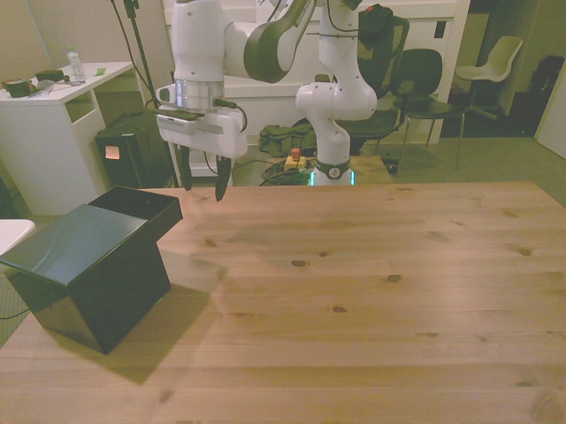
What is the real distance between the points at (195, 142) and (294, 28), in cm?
27.4
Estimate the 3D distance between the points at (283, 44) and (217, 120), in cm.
17.0
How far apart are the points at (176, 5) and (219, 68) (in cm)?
11.0
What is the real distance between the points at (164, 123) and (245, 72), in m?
0.188
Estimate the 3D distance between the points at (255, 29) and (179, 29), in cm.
12.4
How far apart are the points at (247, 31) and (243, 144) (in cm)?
19.0
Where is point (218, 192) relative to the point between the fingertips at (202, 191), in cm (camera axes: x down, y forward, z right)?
0.4, -3.4, 3.9
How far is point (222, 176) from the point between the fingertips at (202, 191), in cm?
7.3
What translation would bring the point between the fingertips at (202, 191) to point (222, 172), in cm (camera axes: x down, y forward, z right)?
-3.2, -5.4, 4.9
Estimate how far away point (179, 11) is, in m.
0.541
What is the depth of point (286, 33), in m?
0.592
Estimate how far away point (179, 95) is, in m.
0.597
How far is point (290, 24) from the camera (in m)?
0.608
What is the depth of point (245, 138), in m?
0.616
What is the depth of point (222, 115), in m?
0.594
